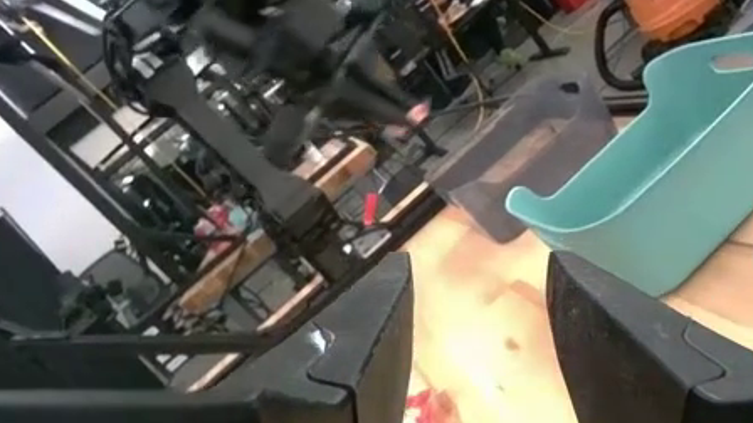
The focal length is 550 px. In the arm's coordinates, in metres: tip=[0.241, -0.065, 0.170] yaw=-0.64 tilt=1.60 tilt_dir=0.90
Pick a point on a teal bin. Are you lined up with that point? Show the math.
Teal bin: pixel (686, 172)
Going straight down, the gripper lands: below the picture
Offset right in the picture ≈ 0.082 m
Offset up in the picture ≈ 0.205 m
Picture right, in the arm's axes = (cos(yaw), sin(yaw)) = (cos(-0.64), sin(-0.64)) = (0.802, -0.597)
Picture up, in the arm's axes = (-sin(yaw), cos(yaw)) = (0.597, 0.802)
Move = offset right · picture right + offset up · picture up = 0.082 · (0.802, -0.597) + 0.205 · (0.597, 0.802) = (0.188, 0.115) m
Goal = tip + move = (0.241, -0.065) + (0.188, 0.115) = (0.429, 0.050) m
Length of the move = √(0.188² + 0.115²) = 0.220 m
Lined up (within 0.02 m)? 0.220 ≥ 0.02, so no
